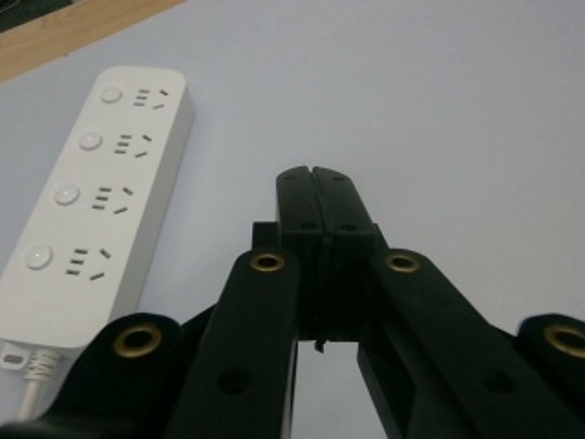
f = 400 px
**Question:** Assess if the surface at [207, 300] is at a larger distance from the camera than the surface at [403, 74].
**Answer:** Nope.

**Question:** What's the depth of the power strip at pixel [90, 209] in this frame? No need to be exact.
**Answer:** 236 mm.

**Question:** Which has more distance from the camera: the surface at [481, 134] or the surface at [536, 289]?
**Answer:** The surface at [481, 134].

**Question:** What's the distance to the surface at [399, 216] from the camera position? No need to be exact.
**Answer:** 273 mm.

